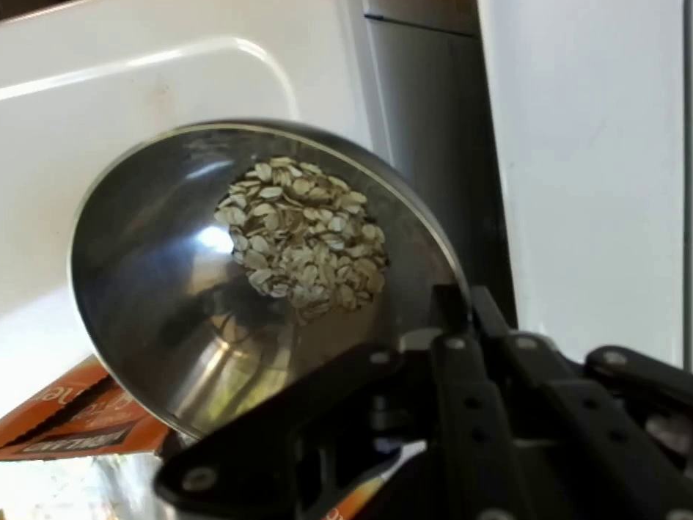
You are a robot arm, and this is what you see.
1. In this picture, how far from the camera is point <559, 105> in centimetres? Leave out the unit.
25.4
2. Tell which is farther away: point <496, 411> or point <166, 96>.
point <166, 96>
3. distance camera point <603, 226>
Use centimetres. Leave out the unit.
26.5
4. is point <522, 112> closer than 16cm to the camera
no
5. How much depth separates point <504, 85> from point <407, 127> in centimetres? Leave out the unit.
6.7
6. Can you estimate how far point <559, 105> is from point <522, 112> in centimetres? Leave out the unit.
1.7
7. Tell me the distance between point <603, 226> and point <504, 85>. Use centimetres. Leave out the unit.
8.5
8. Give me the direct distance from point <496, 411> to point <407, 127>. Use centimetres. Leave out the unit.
25.6
